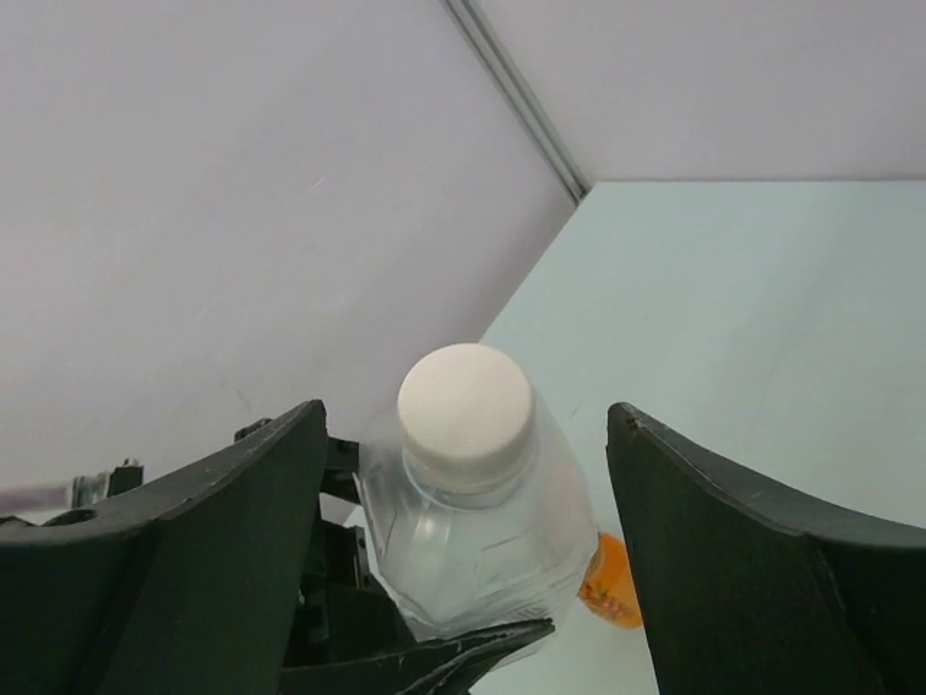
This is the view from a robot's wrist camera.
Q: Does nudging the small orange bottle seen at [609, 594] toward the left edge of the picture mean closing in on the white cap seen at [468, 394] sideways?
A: yes
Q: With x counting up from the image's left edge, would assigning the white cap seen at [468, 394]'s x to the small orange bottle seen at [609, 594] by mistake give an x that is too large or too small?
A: too small
